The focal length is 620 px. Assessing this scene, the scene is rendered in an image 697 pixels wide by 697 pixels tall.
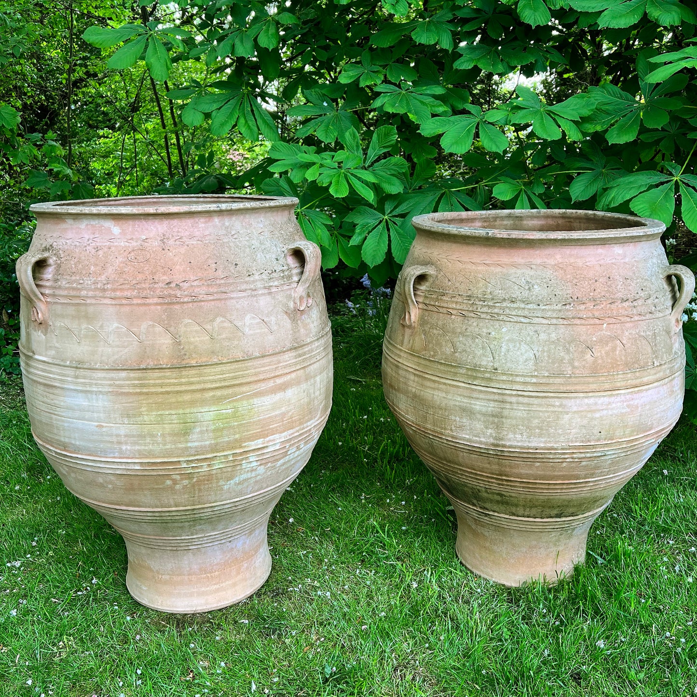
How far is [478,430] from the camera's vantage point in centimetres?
191

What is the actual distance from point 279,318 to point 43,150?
313 cm

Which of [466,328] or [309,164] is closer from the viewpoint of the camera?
[466,328]

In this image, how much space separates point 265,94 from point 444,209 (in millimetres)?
1096

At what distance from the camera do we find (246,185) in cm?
324

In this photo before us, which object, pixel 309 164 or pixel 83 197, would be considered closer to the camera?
pixel 309 164

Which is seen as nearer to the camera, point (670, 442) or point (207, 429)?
point (207, 429)

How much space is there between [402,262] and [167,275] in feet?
3.26

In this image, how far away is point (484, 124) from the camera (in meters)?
2.23

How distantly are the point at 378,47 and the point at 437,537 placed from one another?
2.02 metres

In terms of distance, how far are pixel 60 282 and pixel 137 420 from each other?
44 centimetres

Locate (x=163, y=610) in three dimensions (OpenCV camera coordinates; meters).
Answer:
(-0.64, 0.91, 2.17)

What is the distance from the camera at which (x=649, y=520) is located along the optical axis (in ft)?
8.35

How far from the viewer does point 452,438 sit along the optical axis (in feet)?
6.48

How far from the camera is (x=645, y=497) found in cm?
269

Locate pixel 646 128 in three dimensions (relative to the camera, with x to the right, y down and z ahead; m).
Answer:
(1.22, -0.91, 2.55)

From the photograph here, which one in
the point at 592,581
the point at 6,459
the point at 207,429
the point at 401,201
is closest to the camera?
the point at 207,429

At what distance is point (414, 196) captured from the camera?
2549mm

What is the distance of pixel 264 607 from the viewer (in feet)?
7.08

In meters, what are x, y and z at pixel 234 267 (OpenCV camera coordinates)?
(-0.32, -0.23, 1.77)

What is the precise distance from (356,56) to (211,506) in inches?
78.8

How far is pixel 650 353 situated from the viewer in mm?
1859

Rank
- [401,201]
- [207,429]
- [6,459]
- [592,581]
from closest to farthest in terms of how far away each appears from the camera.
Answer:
[207,429] < [592,581] < [401,201] < [6,459]
